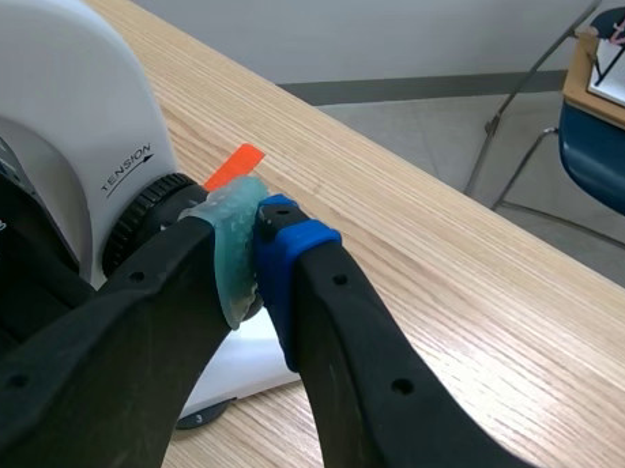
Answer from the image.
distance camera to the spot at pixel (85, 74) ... 15.4 cm.
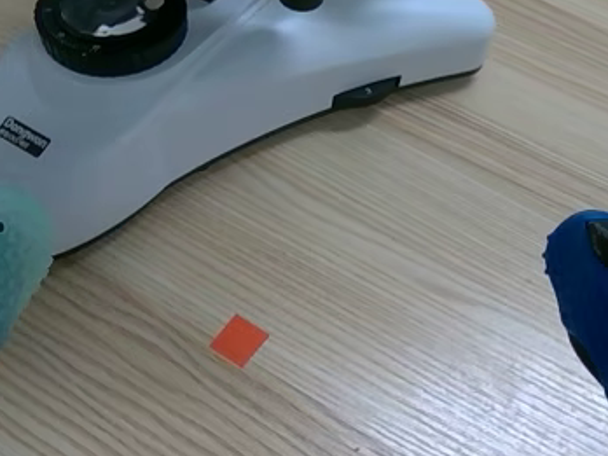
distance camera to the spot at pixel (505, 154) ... 38.6 cm.
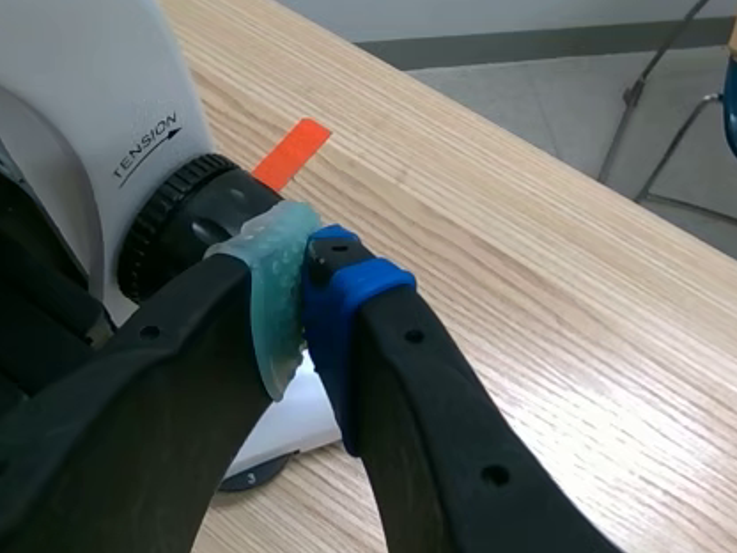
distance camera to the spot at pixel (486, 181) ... 40.0 cm.
